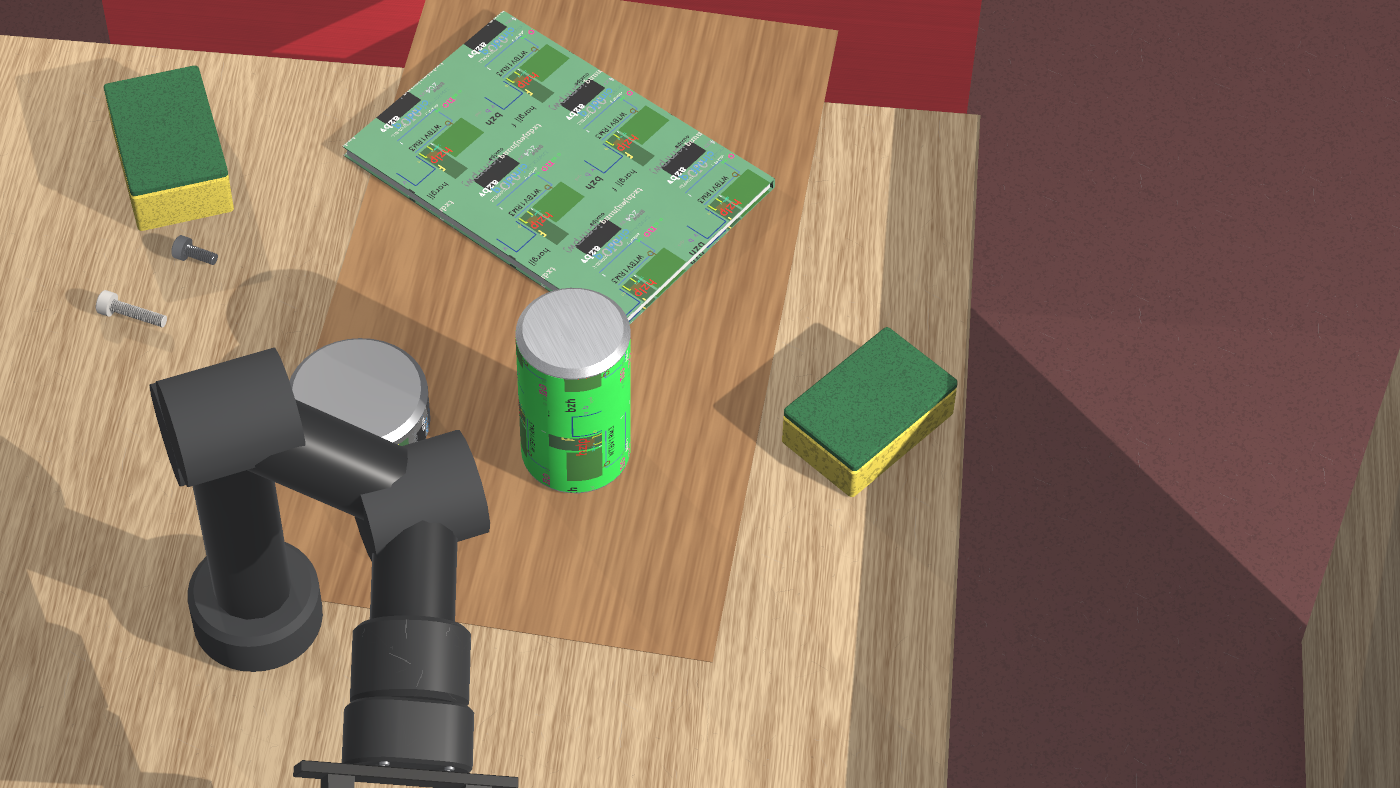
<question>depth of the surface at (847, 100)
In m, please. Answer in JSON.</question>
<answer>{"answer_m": 2.49}</answer>
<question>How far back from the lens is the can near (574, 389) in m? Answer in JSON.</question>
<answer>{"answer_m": 1.73}</answer>
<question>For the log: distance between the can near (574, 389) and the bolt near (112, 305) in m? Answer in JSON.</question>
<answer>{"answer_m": 0.34}</answer>
